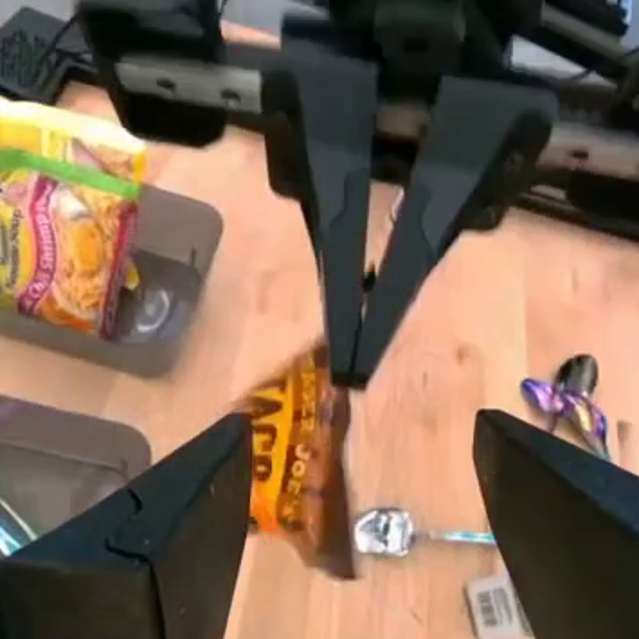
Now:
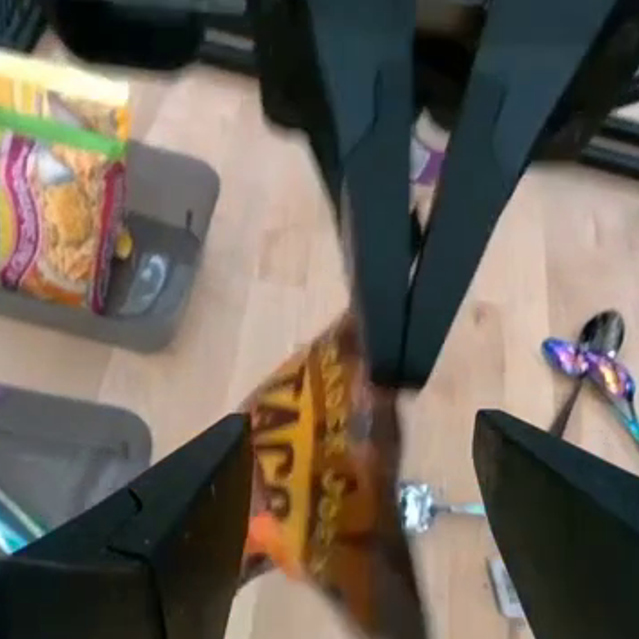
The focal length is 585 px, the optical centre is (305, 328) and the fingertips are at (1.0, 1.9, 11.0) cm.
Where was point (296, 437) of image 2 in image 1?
[279, 419]
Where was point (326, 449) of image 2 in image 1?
[300, 428]
